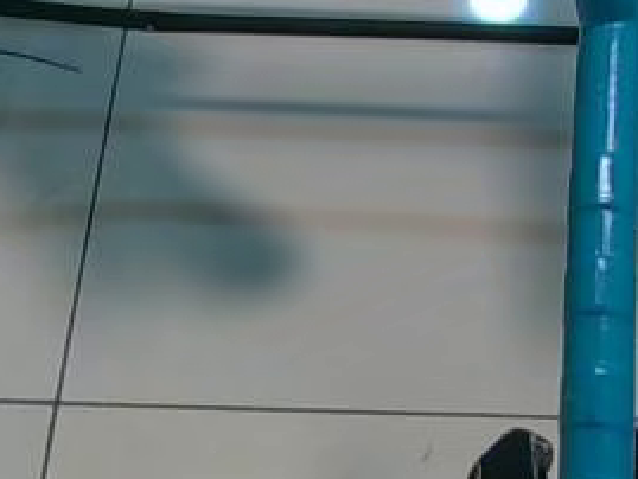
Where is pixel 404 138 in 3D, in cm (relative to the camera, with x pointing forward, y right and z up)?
(89.5, 8.1, 9.2)

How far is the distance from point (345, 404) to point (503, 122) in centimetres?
31.0

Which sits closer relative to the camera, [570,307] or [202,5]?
[570,307]

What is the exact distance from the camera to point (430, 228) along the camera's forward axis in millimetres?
850

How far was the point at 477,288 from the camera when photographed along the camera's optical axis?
0.82 metres

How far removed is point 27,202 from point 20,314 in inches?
4.17

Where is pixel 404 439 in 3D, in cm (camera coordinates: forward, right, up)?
(76.2, 6.9, -16.1)

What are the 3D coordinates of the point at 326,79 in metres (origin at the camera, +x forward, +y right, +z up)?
(0.932, 0.010, 0.149)

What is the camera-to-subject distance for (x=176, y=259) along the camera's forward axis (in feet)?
2.81

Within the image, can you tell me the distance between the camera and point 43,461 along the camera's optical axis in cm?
77.9

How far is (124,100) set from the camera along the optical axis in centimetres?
93.7

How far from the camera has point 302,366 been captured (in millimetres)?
800

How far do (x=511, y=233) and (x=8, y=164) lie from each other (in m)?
0.45

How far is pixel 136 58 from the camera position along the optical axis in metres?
0.96

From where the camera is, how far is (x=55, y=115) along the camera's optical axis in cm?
93.3

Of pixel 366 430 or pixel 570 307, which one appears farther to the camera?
pixel 366 430

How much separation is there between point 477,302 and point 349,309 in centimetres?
10.9

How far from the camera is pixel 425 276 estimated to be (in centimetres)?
82.9

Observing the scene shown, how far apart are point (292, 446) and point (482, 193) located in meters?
0.28

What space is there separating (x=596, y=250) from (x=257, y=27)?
0.80 meters
